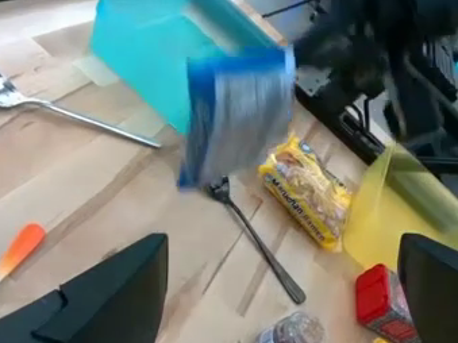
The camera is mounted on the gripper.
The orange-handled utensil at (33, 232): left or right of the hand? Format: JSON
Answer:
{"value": "left"}
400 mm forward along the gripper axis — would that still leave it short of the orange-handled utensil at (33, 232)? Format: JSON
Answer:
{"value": false}
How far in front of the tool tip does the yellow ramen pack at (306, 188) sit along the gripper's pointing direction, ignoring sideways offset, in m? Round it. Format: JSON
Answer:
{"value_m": 0.40}
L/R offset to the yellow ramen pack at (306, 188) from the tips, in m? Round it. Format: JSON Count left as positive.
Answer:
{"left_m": -0.06}
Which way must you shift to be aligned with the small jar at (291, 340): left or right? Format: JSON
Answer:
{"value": "right"}
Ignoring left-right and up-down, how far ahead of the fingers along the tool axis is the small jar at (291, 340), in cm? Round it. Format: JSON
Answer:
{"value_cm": 20}
